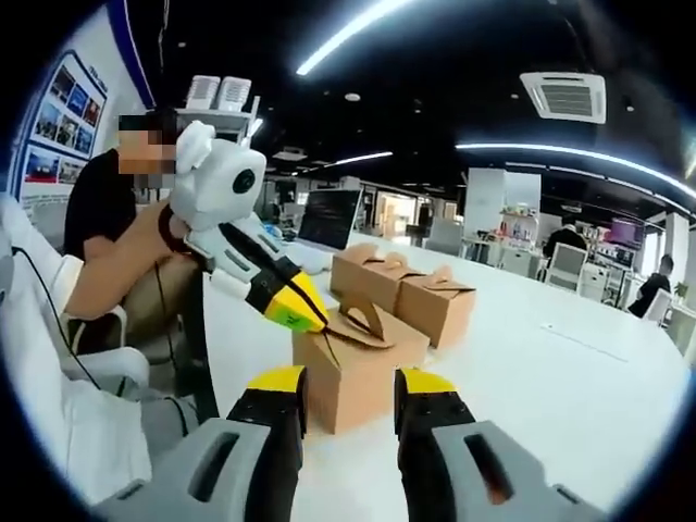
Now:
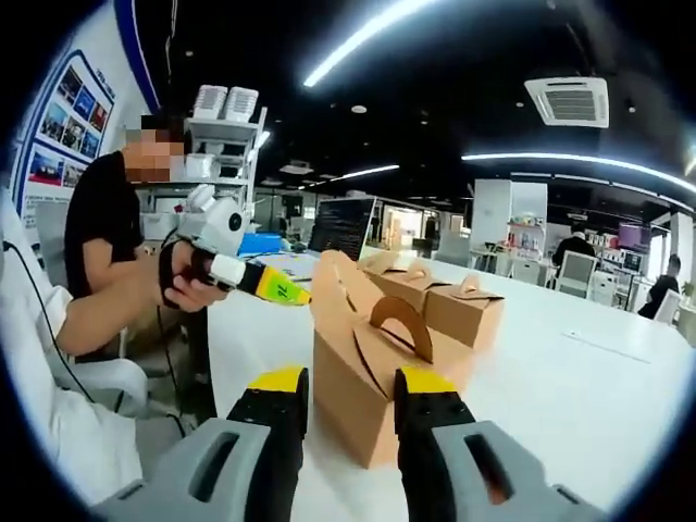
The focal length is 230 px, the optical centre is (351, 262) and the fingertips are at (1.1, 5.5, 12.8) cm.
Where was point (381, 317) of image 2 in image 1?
[347, 306]
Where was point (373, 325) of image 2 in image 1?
[341, 313]
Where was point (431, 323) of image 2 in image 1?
[400, 313]
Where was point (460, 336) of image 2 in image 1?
[427, 326]
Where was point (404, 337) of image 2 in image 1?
[364, 323]
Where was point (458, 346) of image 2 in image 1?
[413, 333]
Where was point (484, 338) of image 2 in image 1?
[454, 329]
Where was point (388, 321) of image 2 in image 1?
[352, 310]
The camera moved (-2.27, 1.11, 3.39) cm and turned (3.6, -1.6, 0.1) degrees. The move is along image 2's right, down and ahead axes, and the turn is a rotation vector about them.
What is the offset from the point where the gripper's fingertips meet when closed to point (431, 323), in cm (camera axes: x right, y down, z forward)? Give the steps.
In image 1: (400, 313)
Lens distortion: too large to triangulate
Depth by eye ≈ 32.0 cm
Right of the camera ≈ 12.0 cm
Down from the camera ≈ 9.2 cm
From the fingertips = (right, down, depth) − fingertips = (12.0, 9.2, 32.0) − (1.1, 5.5, 12.8) = (10.9, 3.7, 19.2) cm
Between the fingers? no
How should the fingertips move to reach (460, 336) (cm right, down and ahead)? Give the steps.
In image 1: (427, 326)
Lens distortion: too large to triangulate
Depth by eye ≈ 27.8 cm
Right of the camera ≈ 15.0 cm
Down from the camera ≈ 10.3 cm
From the fingertips = (right, down, depth) − fingertips = (15.0, 10.3, 27.8) − (1.1, 5.5, 12.8) = (13.9, 4.8, 15.0) cm
Between the fingers? no
